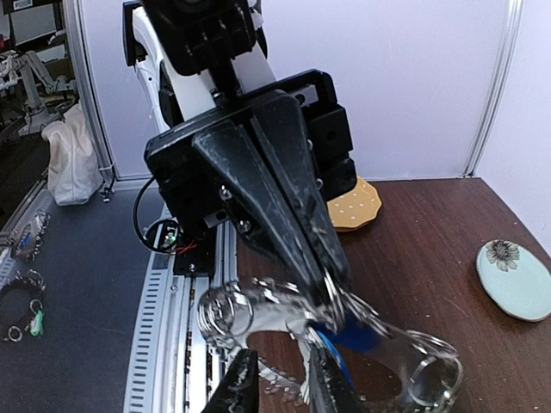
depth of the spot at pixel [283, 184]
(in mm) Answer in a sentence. The spot at pixel [283, 184] has a depth from the camera of 97 mm.
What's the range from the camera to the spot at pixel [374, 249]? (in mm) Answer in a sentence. The spot at pixel [374, 249] sits 507 mm from the camera.
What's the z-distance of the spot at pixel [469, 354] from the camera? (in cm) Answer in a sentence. The spot at pixel [469, 354] appears at a camera distance of 33.4 cm.
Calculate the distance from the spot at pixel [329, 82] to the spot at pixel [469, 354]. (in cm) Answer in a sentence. A straight line from the spot at pixel [329, 82] to the spot at pixel [469, 354] would be 43.4 cm long.
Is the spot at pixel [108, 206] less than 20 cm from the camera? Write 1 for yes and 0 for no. 0
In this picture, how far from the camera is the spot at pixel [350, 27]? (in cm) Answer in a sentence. Along the camera's viewing axis, the spot at pixel [350, 27] is 52.1 cm out.
